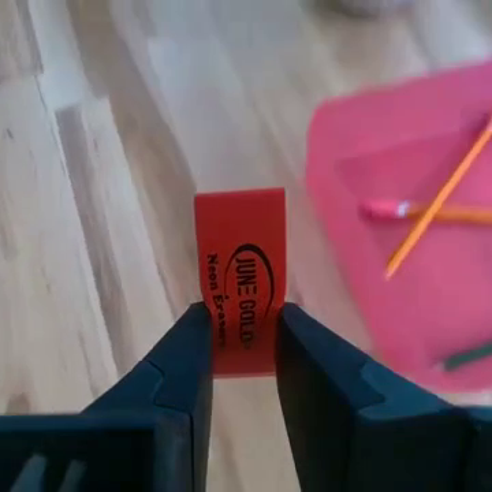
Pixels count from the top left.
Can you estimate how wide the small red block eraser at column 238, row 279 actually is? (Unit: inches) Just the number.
0.7
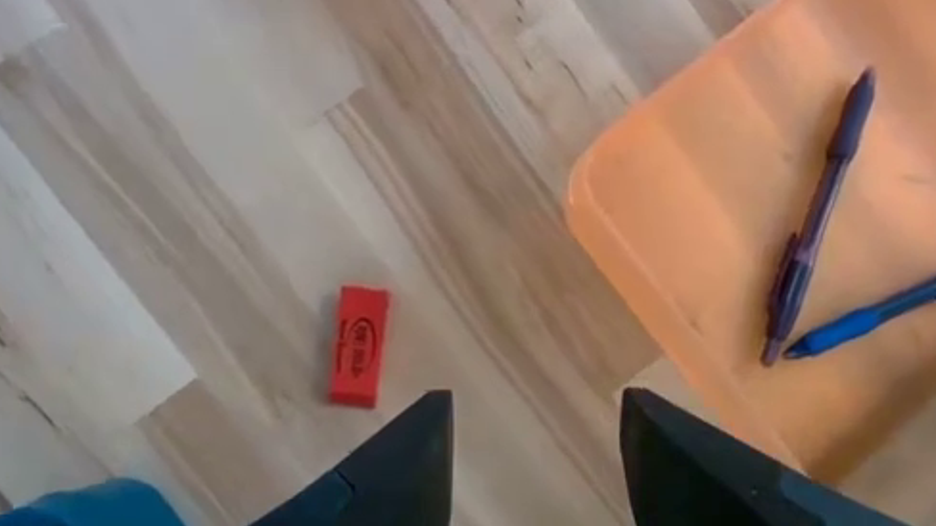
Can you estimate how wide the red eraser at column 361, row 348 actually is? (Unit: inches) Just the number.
0.8
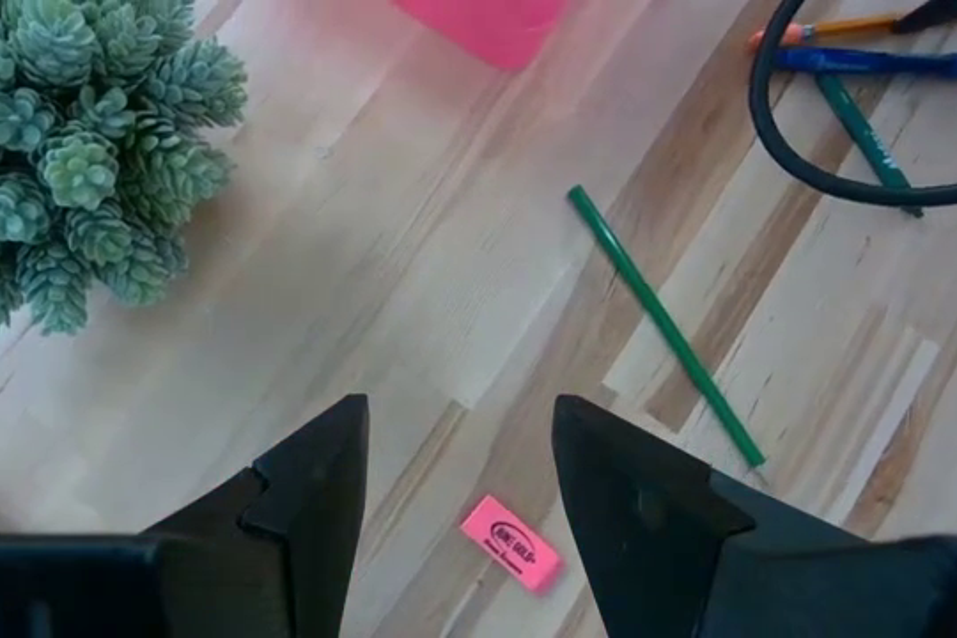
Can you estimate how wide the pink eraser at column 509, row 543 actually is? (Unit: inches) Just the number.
0.8
